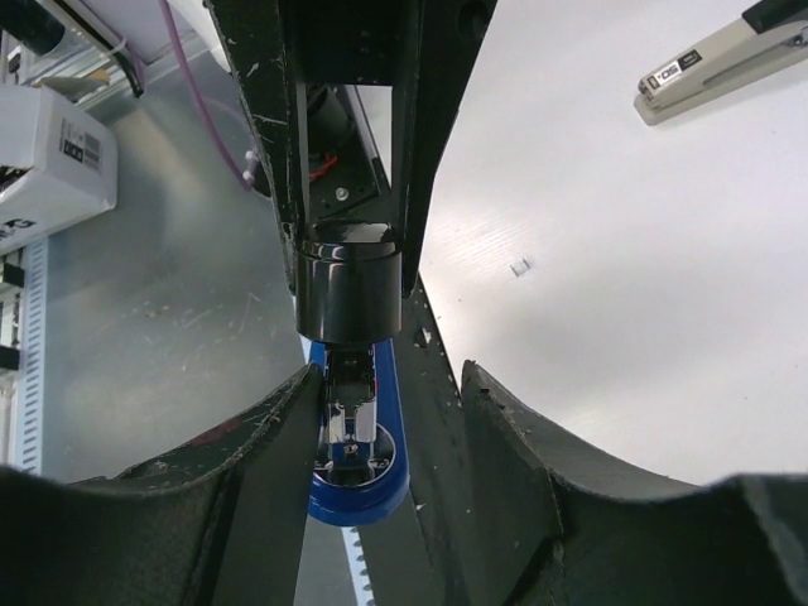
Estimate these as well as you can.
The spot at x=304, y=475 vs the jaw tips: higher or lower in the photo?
lower
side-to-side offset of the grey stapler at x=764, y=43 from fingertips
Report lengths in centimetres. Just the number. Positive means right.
+28.9
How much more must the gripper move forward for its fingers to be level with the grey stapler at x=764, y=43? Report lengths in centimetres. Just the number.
32.7
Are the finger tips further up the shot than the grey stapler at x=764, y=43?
no
